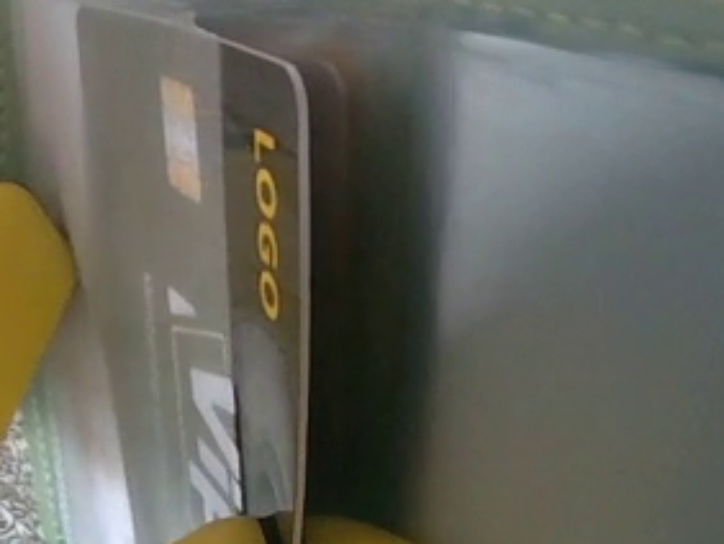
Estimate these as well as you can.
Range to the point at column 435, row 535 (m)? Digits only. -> 0.093
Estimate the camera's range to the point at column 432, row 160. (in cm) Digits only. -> 8.2
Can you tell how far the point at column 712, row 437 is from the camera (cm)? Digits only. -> 7.1
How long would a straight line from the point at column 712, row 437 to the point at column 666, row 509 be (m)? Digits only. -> 0.008
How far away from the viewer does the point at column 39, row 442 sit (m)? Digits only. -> 0.166
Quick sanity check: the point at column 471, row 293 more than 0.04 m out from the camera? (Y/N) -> Y
